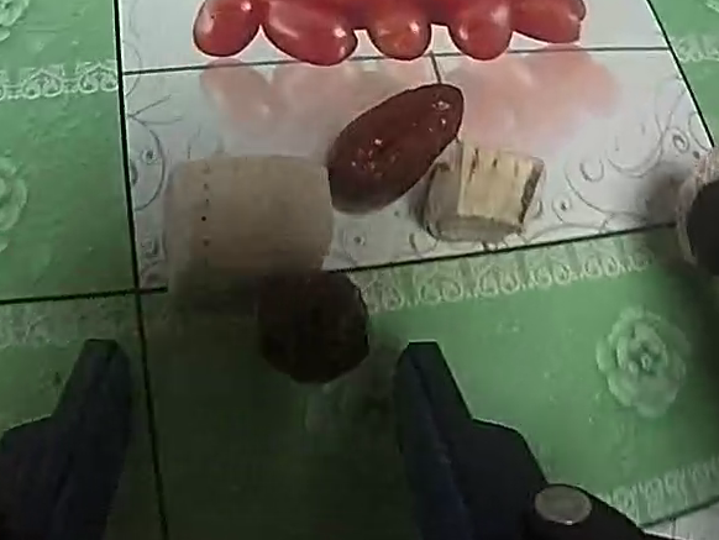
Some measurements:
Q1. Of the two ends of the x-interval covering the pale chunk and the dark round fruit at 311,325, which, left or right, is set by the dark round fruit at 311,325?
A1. Left.

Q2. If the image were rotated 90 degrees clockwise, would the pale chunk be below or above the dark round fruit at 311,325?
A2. Below.

